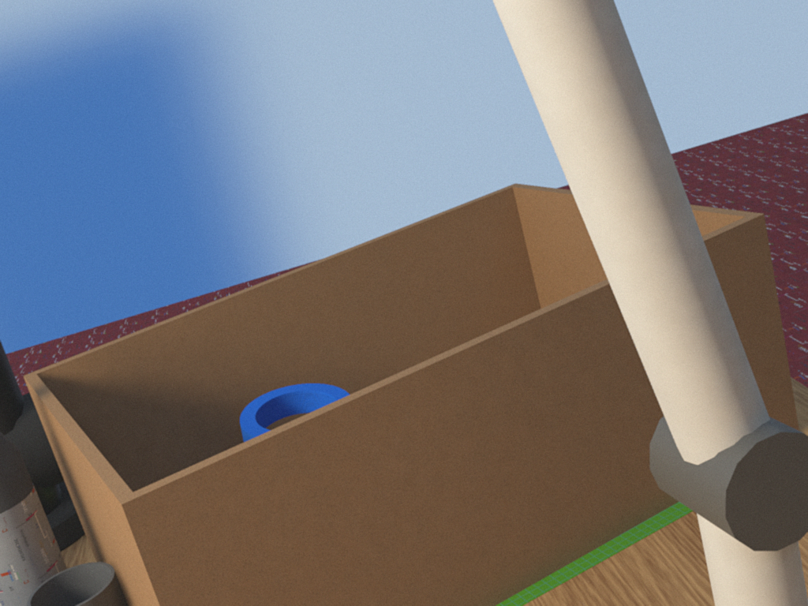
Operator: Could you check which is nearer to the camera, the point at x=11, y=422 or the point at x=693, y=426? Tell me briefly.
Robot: It looks like the point at x=693, y=426 is nearer.
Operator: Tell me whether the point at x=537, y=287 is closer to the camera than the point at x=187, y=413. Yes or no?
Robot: No.
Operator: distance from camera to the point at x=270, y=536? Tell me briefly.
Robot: 81.1 cm, roughly.
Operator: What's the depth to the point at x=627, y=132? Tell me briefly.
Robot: About 58.2 cm.
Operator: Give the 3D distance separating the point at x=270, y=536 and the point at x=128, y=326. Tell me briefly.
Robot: 485.1 cm
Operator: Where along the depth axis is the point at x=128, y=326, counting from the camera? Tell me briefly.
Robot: Roughly 549.6 cm.
